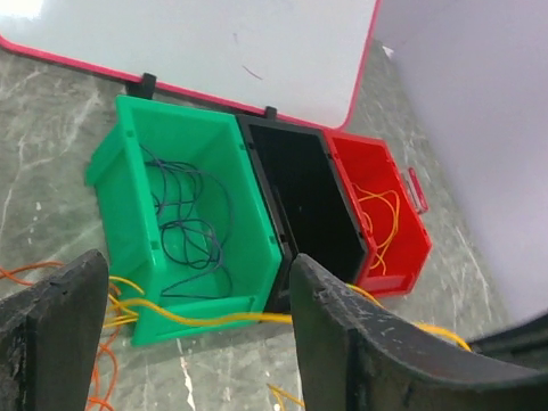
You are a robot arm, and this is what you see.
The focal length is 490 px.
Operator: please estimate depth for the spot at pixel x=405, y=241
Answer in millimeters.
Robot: 588mm
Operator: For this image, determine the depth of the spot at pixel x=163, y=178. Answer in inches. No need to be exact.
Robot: 18in
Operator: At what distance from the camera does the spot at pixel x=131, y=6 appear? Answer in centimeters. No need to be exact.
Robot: 44cm
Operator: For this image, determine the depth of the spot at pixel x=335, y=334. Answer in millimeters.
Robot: 95mm
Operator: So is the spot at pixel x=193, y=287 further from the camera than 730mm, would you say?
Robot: nope
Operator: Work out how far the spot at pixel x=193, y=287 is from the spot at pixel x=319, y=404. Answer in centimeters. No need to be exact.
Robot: 33cm
